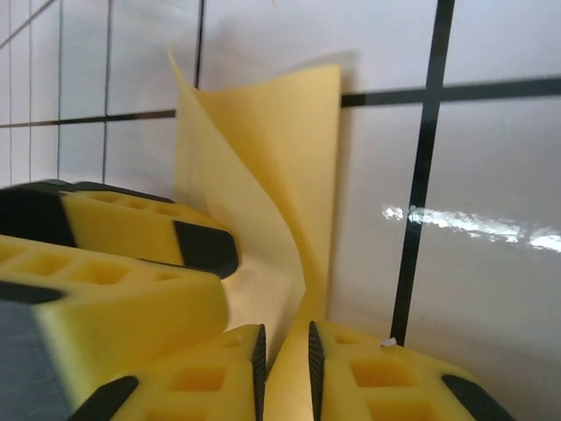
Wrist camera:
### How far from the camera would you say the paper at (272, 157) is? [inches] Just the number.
4.5

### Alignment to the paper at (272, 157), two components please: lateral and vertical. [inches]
left by 0.2; up by 1.5

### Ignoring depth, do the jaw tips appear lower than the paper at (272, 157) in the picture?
yes

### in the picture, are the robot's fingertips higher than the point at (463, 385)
yes

